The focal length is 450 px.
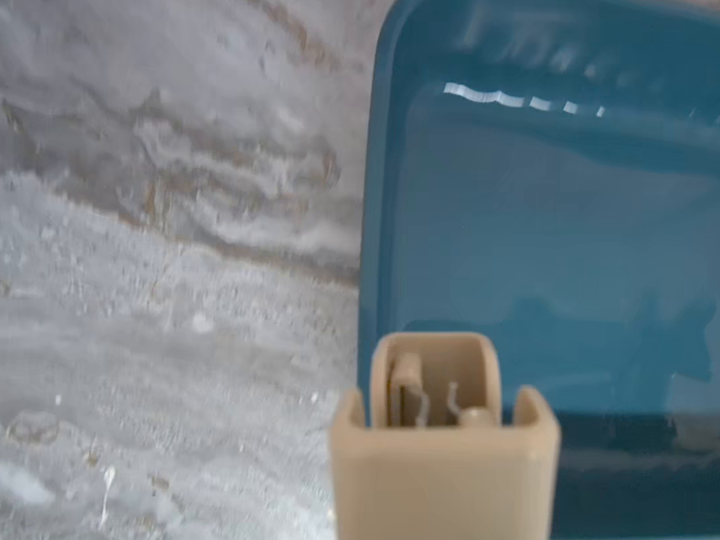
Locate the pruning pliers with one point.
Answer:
(444, 525)

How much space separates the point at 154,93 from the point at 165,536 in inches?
8.46

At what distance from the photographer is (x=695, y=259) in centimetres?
25.8

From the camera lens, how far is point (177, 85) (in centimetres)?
26.5

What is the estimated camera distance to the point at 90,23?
0.266 meters

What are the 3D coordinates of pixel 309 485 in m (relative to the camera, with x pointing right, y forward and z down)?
(-0.027, 0.247, 0.112)

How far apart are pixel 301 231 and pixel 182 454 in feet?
0.415

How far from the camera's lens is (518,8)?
21.8 cm

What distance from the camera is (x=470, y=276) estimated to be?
25.3 centimetres

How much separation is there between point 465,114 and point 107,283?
20.6cm

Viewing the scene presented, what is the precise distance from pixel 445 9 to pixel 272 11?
0.100 m

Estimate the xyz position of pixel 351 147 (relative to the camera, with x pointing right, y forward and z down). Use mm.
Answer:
(-2, 264, -63)

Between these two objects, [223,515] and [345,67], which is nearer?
[223,515]

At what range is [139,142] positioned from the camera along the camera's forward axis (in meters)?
0.262

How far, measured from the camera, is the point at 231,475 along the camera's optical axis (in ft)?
0.811

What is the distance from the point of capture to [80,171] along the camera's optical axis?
26.0cm
